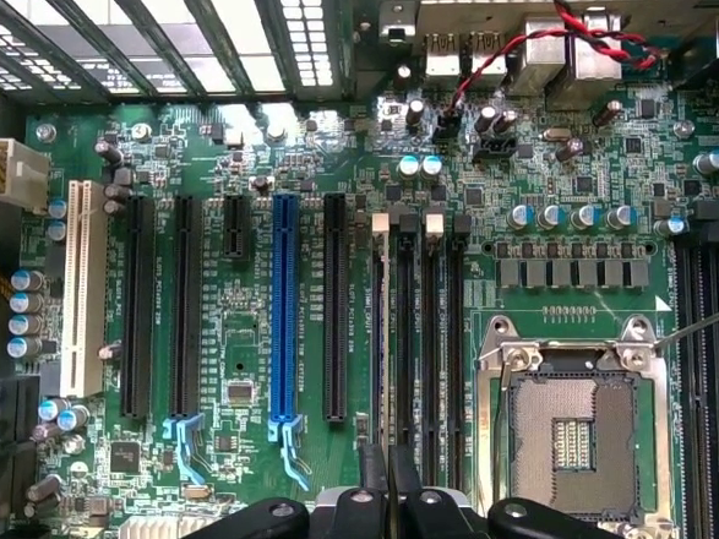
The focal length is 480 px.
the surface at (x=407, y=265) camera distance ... 199 millimeters
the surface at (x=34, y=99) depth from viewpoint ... 202 millimeters
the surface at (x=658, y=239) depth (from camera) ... 201 millimeters
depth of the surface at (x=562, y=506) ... 190 millimeters
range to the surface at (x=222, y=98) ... 205 millimeters
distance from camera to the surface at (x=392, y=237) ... 199 millimeters
